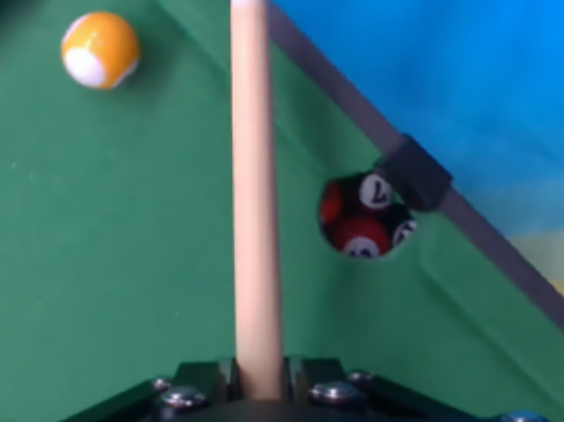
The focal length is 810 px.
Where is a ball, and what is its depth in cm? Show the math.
Pixel: (98, 44)
Endpoints: (72, 78), (127, 23)
Span in the image = √((127 - 72)² + (78 - 23)²) = 78 px
Physical span ≈ 2.6 cm
Depth = focal length × physical span / span in the image = 810 × 2.6 / 78 = 27.0 cm
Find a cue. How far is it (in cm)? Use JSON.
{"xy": [254, 157], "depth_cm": 17.6}
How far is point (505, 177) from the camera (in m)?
0.354
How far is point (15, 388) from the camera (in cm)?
29.9
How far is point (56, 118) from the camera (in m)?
0.291
